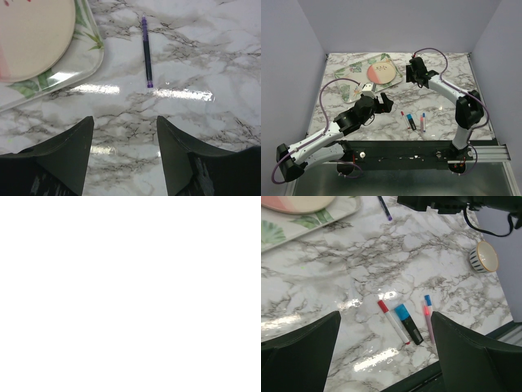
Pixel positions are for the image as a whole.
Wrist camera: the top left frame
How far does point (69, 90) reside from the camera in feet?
0.896

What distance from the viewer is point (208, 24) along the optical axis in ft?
0.858

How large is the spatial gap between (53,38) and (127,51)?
120 mm

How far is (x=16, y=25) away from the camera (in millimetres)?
257

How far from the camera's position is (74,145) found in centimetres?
9.6

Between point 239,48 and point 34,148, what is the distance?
31.0 centimetres

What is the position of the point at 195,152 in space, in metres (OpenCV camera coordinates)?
(0.026, 0.022, 0.064)

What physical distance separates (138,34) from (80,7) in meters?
0.105

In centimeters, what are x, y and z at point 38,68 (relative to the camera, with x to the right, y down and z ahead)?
(-15.0, -4.8, 25.5)

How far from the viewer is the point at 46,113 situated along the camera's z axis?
0.276 m

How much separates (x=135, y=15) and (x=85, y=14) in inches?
3.22

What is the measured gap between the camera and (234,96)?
263 mm

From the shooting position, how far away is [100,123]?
273 mm

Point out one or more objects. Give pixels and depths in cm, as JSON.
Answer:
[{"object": "plate", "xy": [28, 37], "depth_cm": 25.7}]

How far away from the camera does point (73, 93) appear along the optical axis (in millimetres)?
273
